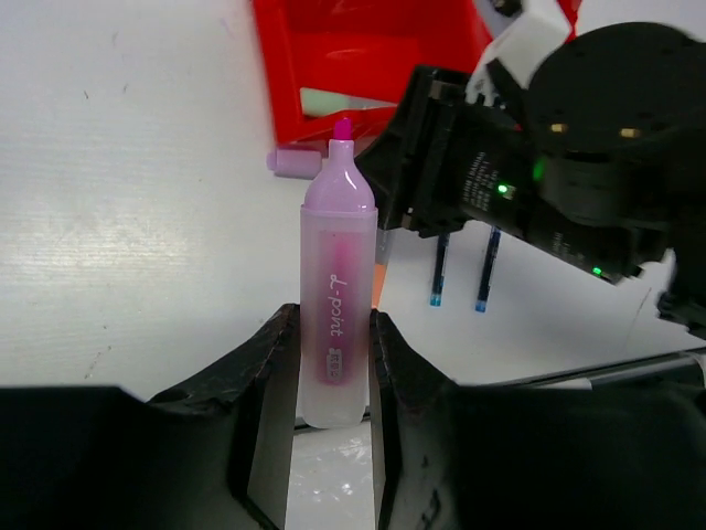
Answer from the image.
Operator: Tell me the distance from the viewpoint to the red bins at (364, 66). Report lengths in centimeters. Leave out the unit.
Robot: 40.7
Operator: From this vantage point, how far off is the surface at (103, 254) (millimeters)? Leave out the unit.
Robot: 320
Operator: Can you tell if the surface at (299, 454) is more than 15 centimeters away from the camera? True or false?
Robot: True.
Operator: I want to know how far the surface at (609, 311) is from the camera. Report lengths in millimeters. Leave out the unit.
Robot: 519
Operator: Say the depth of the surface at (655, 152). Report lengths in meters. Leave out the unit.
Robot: 0.144
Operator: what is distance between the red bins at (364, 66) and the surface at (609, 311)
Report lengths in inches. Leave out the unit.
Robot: 15.8
